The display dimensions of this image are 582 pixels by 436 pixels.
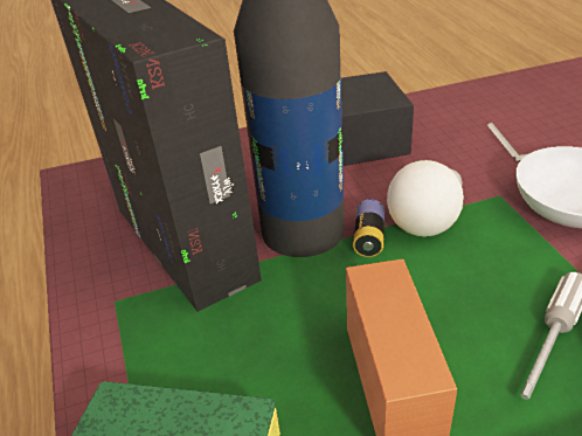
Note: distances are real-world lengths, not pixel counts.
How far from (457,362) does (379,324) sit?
9.0 centimetres

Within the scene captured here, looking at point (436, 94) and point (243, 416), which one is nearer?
point (243, 416)

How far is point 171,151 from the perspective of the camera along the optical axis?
401 millimetres

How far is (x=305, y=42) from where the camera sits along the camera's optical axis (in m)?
0.415

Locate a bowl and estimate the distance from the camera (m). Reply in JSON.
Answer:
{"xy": [579, 186], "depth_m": 0.572}

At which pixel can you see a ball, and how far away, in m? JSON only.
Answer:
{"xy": [424, 198], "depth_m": 0.494}

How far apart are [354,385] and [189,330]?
0.449 feet

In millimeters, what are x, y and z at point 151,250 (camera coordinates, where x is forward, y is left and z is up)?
(545, 121, -29)

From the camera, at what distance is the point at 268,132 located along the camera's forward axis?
18.07 inches

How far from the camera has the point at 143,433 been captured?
1.182 feet

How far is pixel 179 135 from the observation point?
39.9 centimetres

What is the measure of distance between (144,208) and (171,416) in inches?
7.34

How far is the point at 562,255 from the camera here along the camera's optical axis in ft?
1.657

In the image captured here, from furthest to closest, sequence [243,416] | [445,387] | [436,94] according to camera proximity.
[436,94]
[243,416]
[445,387]

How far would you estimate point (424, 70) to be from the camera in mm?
2267

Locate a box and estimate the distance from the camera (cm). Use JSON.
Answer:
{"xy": [164, 130], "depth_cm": 39.1}

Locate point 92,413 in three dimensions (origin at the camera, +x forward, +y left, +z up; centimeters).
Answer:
(37.5, 11.9, -11.8)

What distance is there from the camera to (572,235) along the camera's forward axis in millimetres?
525

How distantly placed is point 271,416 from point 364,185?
0.993ft

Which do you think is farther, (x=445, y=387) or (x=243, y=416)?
(x=243, y=416)
